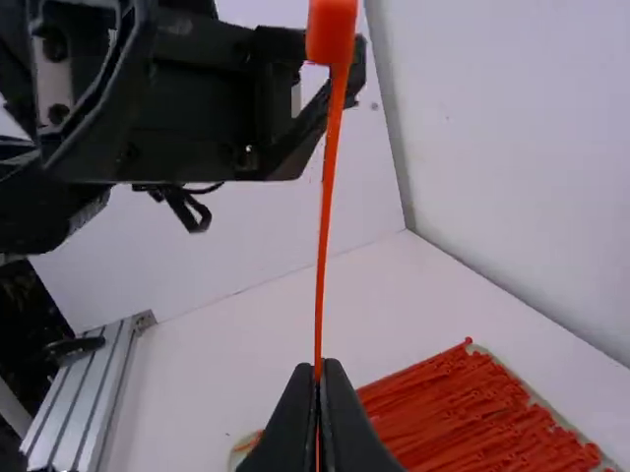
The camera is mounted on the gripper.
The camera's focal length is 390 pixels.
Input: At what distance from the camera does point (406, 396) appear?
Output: About 19.6 in
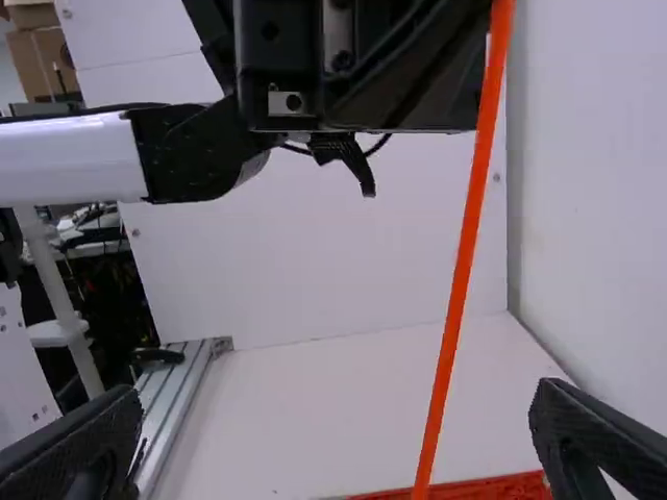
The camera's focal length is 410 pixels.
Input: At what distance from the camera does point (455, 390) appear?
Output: About 27.5 in
